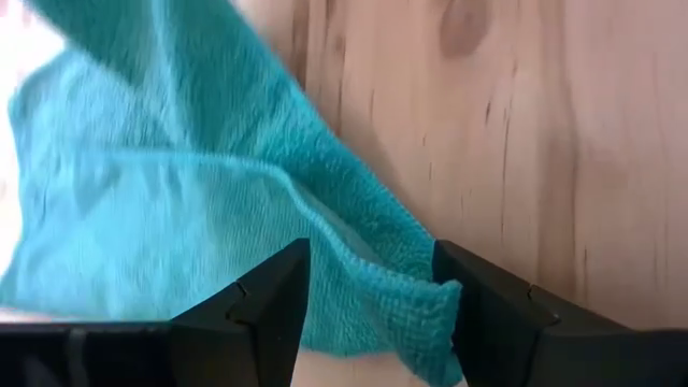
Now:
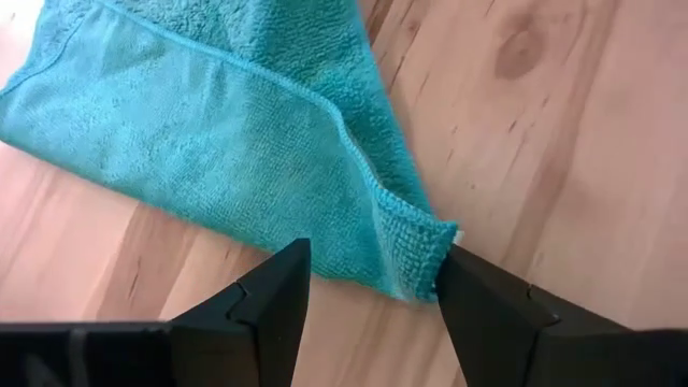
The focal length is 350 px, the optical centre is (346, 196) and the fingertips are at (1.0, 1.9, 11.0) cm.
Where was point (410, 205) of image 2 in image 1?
[398, 274]
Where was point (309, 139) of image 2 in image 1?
[274, 211]
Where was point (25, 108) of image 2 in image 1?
[29, 274]
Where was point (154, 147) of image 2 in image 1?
[139, 271]
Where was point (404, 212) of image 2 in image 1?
[393, 283]
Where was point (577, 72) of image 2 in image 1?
[540, 21]
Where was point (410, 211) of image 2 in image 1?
[399, 281]
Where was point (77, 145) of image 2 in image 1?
[77, 295]
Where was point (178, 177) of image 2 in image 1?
[169, 296]
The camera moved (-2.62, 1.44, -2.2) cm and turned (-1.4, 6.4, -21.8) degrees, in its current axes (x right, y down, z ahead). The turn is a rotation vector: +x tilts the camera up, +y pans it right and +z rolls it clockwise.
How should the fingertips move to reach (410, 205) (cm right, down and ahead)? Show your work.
Same point in image 1: (398, 274)
Lens distortion: small
Corrected for the turn = (398, 274) rotated by (1.4, -6.4, 21.8) degrees = (329, 271)
Shift in x = 329 − 410 = -81 px
Pixels from centre = 329 − 346 = -17 px
Depth = (focal length × move right − pixels from centre × move ahead) / shift = (350 × (-2.62) − (-17) × (-2.2)) / (-81) = (-917 − 37.4) / (-81) = -954.4 / (-81) = 11.8 cm
Right of the camera = (x − centre x) × depth / focal length = (410 − 346) × 11.8 / 350 = 2.2 cm
Down from the camera = (y − centre y) × depth / focal length = (205 − 196) × 11.8 / 350 = 0.3 cm
Offset = (right, down, depth) − fingertips = (2.2, 0.3, 11.8) − (1.0, 1.9, 11.0) = (1.2, -1.6, 0.8) cm
Would the fingertips close on that exact spot? maybe
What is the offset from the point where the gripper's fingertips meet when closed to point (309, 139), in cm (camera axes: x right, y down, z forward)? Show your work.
Same point in image 1: (274, 211)
Lens distortion: small
Corrected for the turn = (274, 211) rotated by (1.4, -6.4, 21.8) degrees = (234, 167)
Shift in x = 234 − 309 = -75 px
Pixels from centre = 234 − 346 = -112 px
Depth = (focal length × move right − pixels from centre × move ahead) / shift = (350 × (-2.62) − (-112) × (-2.2)) / (-75) = (-917 − 246.4) / (-75) = -1163.4 / (-75) = 15.5 cm
Right of the camera = (x − centre x) × depth / focal length = (309 − 346) × 15.5 / 350 = -1.6 cm
Down from the camera = (y − centre y) × depth / focal length = (139 − 196) × 15.5 / 350 = -2.5 cm
Offset = (right, down, depth) − fingertips = (-1.6, -2.5, 15.5) − (1.0, 1.9, 11.0) = (-2.6, -4.4, 4.5) cm
Would the fingertips close on that exact spot? no
